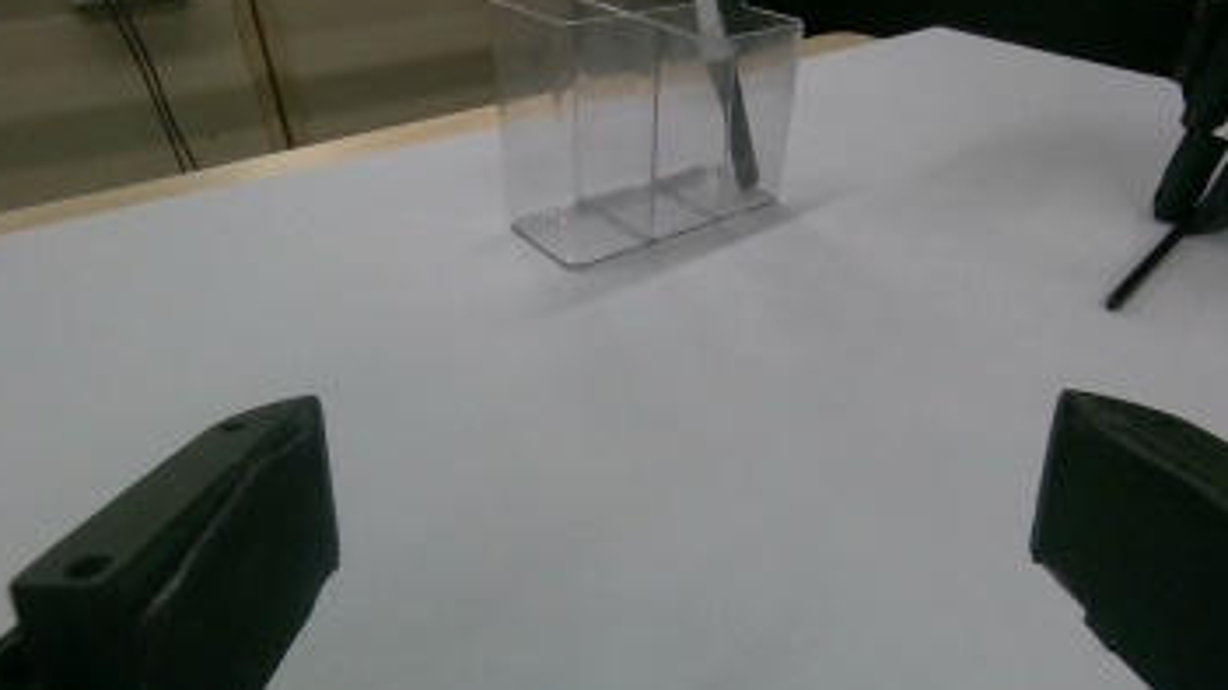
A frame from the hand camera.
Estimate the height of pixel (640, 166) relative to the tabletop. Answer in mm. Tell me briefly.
Its height is 40 millimetres.
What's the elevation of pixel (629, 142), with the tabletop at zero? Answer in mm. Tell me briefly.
Its height is 51 millimetres.
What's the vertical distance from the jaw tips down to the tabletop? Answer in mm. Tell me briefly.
The tips are 88 millimetres up.
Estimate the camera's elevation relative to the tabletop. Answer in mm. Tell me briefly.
It's 163 millimetres up.
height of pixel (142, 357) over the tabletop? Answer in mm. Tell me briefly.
Its height is 0 millimetres.
